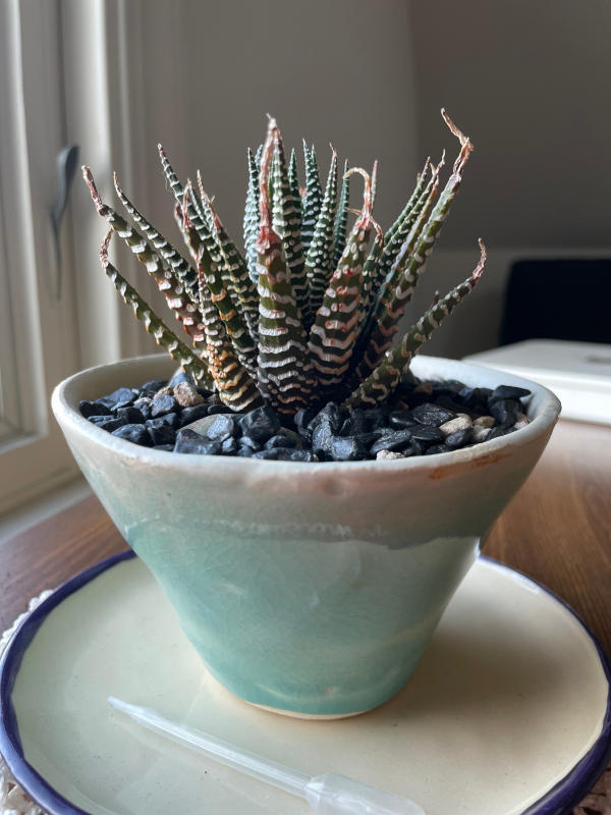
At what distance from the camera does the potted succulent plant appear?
The depth of the potted succulent plant is 26.6 centimeters.
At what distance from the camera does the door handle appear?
The depth of the door handle is 65.6 centimeters.
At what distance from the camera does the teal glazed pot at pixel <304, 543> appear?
The depth of the teal glazed pot at pixel <304, 543> is 23.2 centimeters.
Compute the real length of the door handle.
Lengthwise, the door handle comes in at around 10.2 centimeters.
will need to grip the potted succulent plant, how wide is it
In reality, the potted succulent plant is 13.1 centimeters wide.
